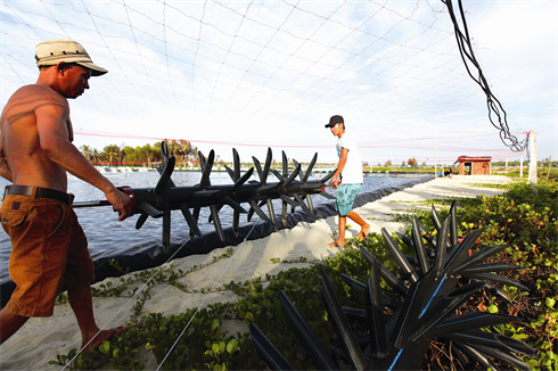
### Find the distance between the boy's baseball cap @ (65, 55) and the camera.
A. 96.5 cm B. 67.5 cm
A

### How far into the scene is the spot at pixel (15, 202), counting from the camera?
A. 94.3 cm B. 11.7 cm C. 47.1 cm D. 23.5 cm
A

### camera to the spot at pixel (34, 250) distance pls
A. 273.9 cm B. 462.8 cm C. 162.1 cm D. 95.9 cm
D

